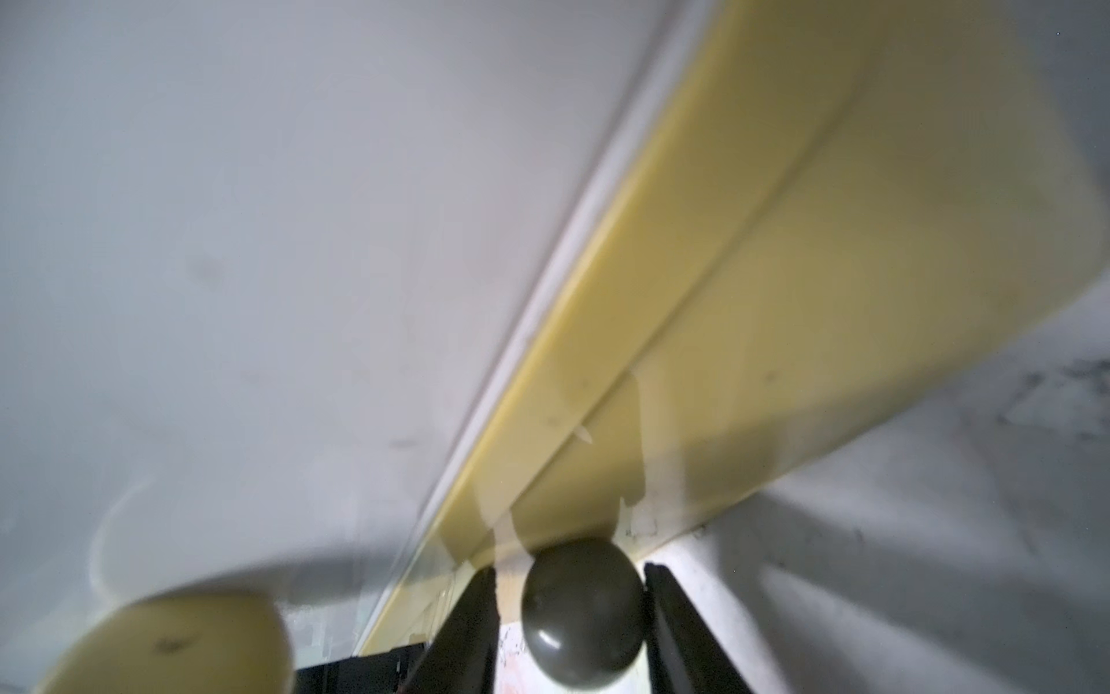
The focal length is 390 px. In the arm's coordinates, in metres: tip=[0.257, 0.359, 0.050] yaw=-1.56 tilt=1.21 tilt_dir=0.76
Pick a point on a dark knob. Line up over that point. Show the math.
Dark knob: at (579, 620)
Going straight down, the gripper lands at: (562, 581)
Gap right in the image ≈ 0.017 m
Gap up in the image ≈ -0.002 m
Image right, in the arm's axes = (cos(yaw), sin(yaw)) = (cos(-1.56), sin(-1.56)) = (0.011, -1.000)
Image up, in the arm's axes = (-sin(yaw), cos(yaw)) = (1.000, 0.011)
Move = gap right × image right + gap up × image up = 0.017 × (0.011, -1.000) + (-0.002) × (1.000, 0.011) = (-0.002, -0.017) m
New position = tip + move = (0.257, 0.359) + (-0.002, -0.017) = (0.255, 0.342) m
Length of the move = √((-0.002)² + (-0.017)²) = 0.017 m
Already lined up (within 0.02 m)? 0.017 < 0.02, so yes
